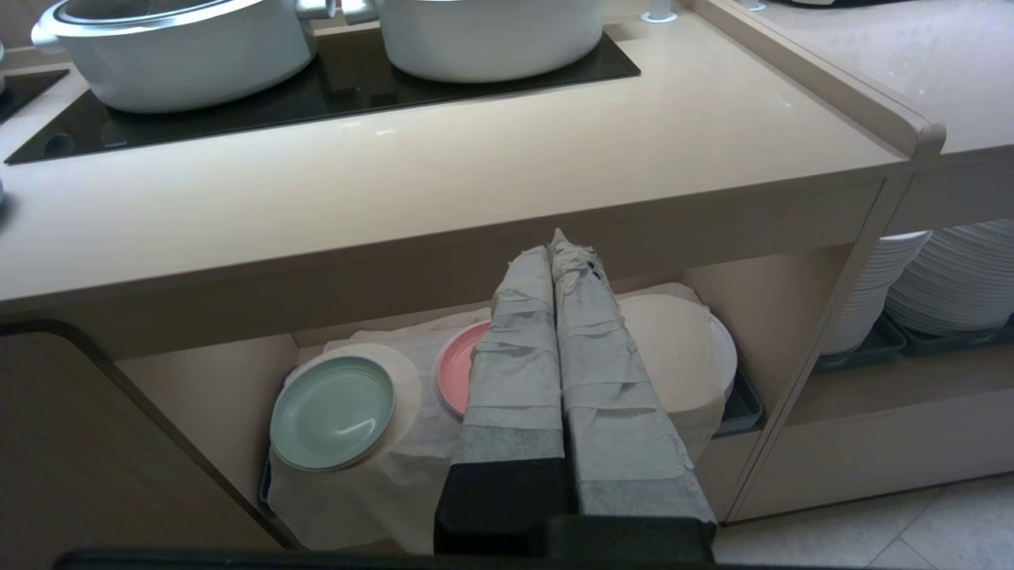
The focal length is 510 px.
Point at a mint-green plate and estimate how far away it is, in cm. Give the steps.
Position in the image: (333, 414)
Edges: (300, 468), (364, 358)
Size in pixels = sqrt((364 - 300)^2 + (468 - 358)^2) = 127 px
Actual size ≈ 19.2 cm
Distance from the camera = focal length * actual size / size in pixels = 510 * 19.2 / 127 = 77.1 cm
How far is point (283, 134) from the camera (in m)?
0.601
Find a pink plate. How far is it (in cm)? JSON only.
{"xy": [455, 355], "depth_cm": 84.3}
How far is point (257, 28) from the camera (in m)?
0.641
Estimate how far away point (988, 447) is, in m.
0.985
